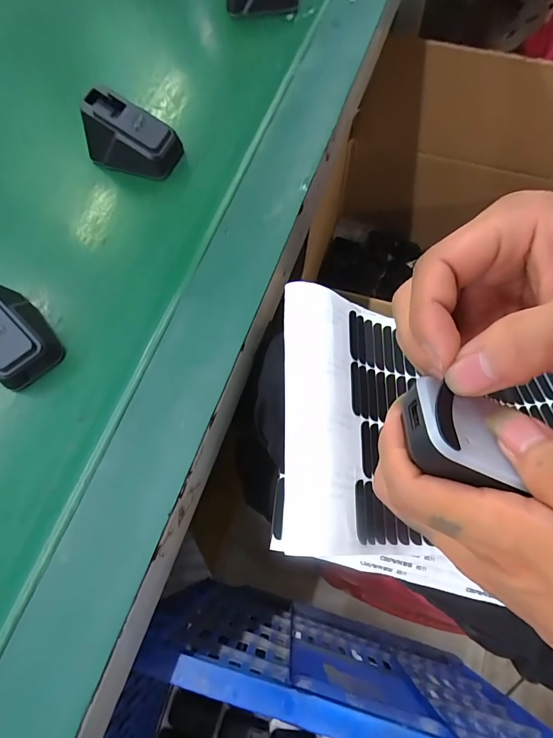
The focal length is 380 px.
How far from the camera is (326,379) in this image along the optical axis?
0.234 meters

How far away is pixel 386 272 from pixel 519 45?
2.844 feet

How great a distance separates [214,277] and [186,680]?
281mm

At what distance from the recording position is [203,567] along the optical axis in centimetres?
87.4

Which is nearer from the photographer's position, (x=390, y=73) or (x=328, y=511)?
(x=328, y=511)

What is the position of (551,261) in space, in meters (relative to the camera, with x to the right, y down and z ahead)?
(0.104, -0.040, 0.143)

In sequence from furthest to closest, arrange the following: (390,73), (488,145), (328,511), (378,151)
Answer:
(378,151) > (488,145) > (390,73) > (328,511)

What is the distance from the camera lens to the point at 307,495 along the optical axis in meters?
0.206

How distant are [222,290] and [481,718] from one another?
0.471 m

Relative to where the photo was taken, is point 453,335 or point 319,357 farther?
point 319,357

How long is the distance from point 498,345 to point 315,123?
0.908 feet

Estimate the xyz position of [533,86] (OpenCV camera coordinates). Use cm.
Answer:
(40.6, -44.0, 61.9)

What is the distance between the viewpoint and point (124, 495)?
0.219 m

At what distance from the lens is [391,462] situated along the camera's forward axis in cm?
15.4

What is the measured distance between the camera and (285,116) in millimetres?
332

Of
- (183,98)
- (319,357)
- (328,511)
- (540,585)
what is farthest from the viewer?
(183,98)

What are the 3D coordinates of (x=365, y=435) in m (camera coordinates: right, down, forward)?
(0.059, 0.045, 0.247)

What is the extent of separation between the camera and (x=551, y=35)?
1.138 m

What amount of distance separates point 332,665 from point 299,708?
18.4cm

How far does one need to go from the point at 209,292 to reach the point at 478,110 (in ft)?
2.230

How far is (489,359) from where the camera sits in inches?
5.40

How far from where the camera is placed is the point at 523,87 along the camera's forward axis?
625 mm

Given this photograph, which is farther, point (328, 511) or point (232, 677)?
point (232, 677)
